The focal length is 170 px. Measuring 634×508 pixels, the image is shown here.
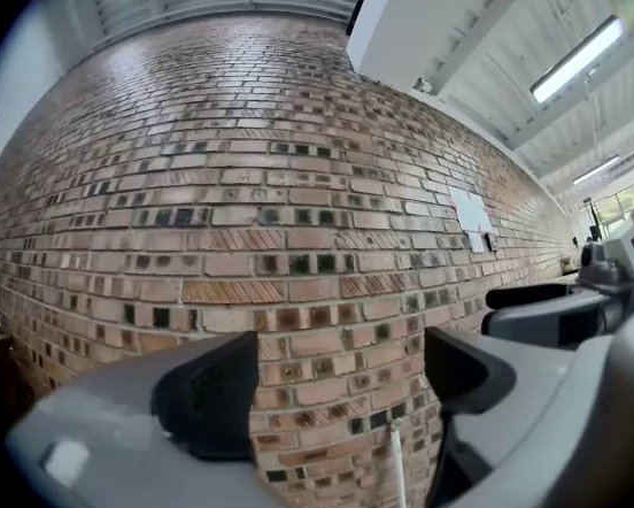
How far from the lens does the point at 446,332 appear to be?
0.067m

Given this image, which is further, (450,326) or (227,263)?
(450,326)

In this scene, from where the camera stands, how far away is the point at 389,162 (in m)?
0.555

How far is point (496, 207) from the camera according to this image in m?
0.663

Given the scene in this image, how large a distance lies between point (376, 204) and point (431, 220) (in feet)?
0.736

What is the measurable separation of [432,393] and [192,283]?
2.314ft

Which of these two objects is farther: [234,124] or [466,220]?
[466,220]

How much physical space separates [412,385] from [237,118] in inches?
39.22

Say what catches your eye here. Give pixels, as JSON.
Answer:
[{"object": "broom handle", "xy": [400, 482]}]

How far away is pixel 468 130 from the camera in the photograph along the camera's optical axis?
86.1cm

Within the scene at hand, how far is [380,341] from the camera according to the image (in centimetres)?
39.2

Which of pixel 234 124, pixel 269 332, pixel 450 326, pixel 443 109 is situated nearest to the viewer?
pixel 269 332

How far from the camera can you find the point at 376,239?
462 millimetres

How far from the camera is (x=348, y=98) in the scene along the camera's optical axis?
24.67 inches

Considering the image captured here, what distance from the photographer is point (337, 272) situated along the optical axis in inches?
16.55

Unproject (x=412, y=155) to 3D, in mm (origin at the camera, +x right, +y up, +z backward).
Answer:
(394, 415, -596)

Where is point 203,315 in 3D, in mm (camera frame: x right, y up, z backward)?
(-249, -135, -346)

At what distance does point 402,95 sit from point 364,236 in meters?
1.051
